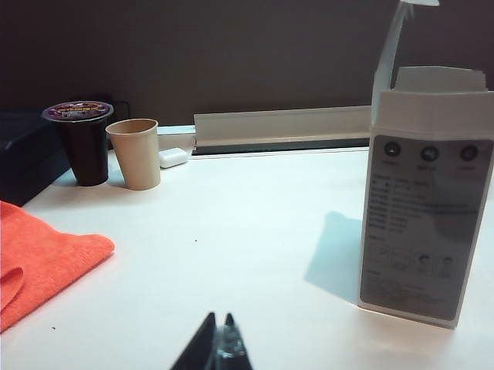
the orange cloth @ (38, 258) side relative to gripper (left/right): Left.
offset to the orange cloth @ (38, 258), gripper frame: 222 mm left, 170 mm down and 224 mm forward.
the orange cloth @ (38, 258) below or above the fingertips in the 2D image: Above.
